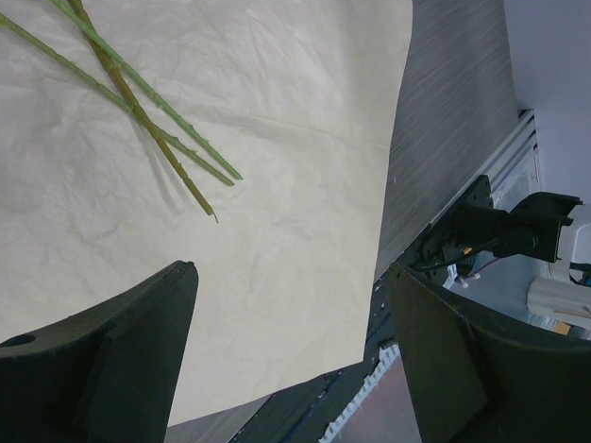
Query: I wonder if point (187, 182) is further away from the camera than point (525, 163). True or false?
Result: false
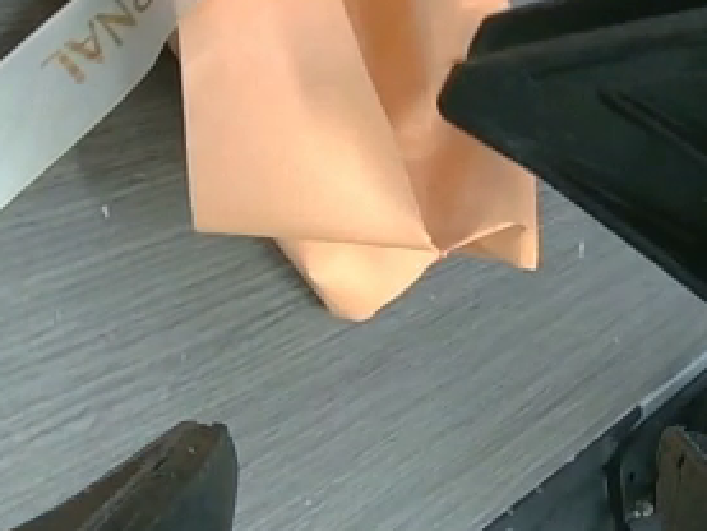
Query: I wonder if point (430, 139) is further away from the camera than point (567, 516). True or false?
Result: false
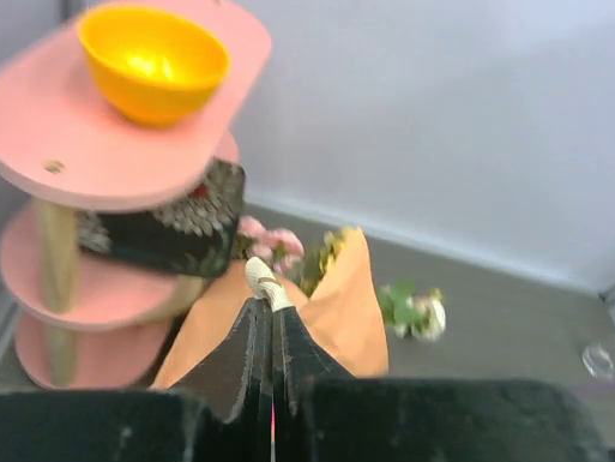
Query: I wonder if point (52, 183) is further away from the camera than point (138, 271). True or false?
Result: false
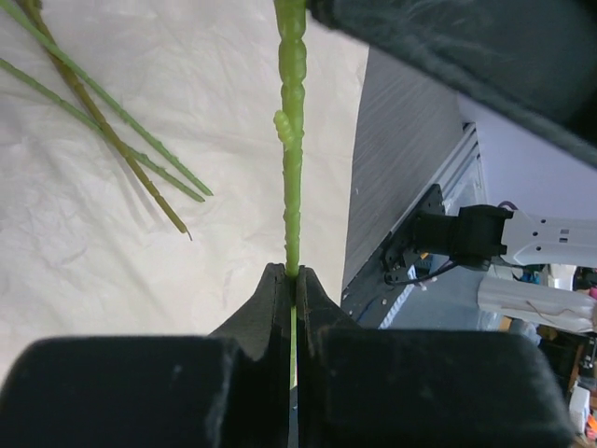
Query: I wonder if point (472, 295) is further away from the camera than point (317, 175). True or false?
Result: true
